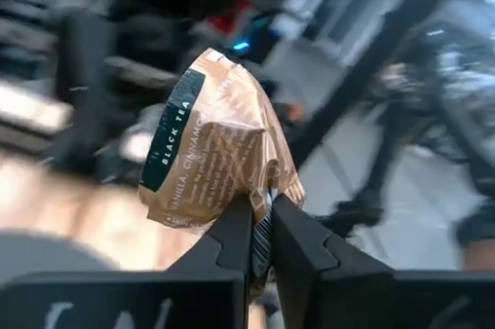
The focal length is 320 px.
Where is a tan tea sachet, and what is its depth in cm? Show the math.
Pixel: (214, 138)
Edges: (159, 121), (303, 200)
Apparent size = sqrt((303 - 159)**2 + (200 - 121)**2) = 164 px
Physical size ~ 5.4 cm
Distance from the camera = focal length * physical size / apparent size = 320 * 5.4 / 164 = 10.5 cm
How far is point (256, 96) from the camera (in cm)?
10.4
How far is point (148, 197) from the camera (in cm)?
10.5
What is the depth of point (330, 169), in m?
3.37
